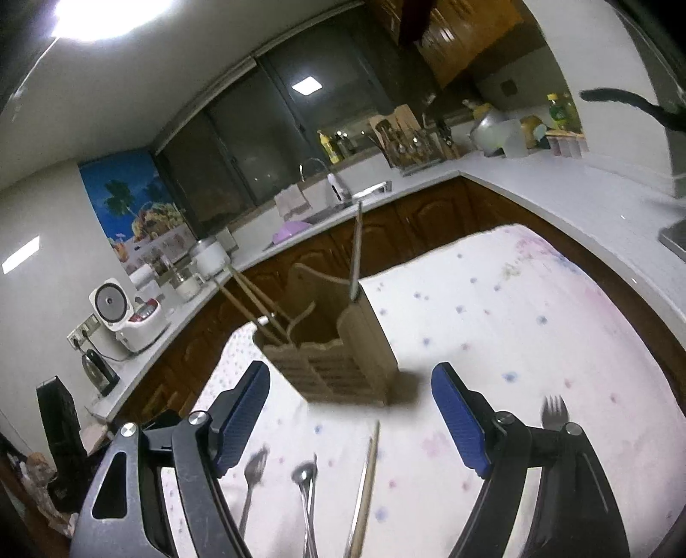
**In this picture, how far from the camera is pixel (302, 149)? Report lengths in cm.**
173.7 cm

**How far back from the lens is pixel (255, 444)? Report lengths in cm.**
33.5 cm

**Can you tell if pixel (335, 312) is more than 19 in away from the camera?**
no

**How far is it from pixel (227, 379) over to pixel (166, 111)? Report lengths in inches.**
89.6 in

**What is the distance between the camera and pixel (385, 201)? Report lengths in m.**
1.165 m

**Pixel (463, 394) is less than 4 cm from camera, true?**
no

